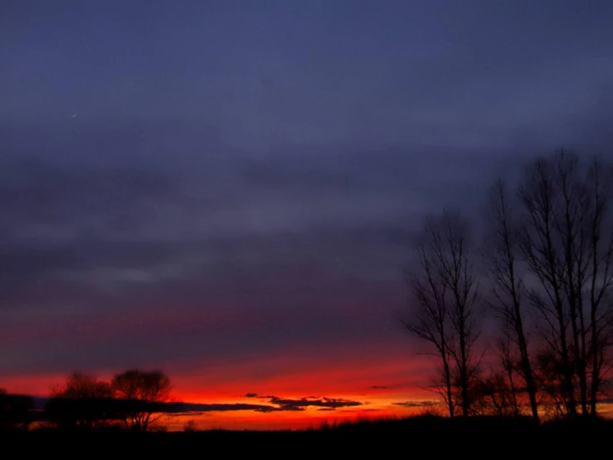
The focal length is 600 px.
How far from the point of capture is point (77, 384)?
59625mm

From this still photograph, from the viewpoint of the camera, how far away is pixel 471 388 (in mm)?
32188

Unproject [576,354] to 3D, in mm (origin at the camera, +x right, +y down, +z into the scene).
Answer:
(11879, 5464, 26500)

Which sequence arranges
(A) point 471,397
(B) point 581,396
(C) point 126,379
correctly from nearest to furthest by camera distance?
(B) point 581,396, (A) point 471,397, (C) point 126,379

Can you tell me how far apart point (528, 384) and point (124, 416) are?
33.3m

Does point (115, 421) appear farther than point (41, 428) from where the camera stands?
Yes

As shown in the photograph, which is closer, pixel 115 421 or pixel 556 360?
pixel 556 360

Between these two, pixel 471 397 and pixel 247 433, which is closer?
pixel 247 433

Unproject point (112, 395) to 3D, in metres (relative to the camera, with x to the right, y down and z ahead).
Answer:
(-17.95, 15.31, 55.62)

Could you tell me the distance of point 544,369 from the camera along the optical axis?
2991cm

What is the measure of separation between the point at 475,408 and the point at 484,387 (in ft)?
4.24

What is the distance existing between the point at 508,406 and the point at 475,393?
1.78 metres

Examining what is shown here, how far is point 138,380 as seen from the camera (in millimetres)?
57969

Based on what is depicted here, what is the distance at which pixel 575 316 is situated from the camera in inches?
1061

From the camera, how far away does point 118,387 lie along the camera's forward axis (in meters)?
57.0

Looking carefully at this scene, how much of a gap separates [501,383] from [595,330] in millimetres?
8681

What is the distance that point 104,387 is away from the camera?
57.5 m

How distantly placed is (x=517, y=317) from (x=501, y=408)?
199 inches

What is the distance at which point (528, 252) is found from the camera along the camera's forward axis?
29219 mm

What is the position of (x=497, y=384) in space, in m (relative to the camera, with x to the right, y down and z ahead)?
(10.65, 8.59, 33.56)

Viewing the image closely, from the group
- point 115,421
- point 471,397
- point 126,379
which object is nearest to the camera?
point 471,397

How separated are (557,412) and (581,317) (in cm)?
471

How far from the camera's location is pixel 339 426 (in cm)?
2869
